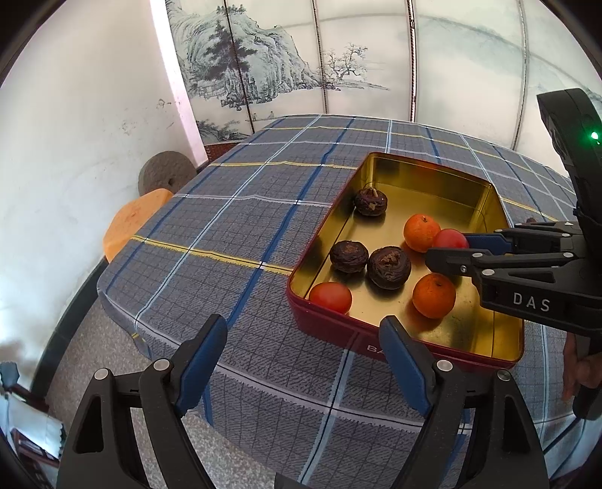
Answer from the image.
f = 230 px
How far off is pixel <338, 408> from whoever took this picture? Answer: 13.3 cm
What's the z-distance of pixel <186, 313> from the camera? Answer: 20.0 cm
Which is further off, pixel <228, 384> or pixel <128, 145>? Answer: Pixel <128, 145>
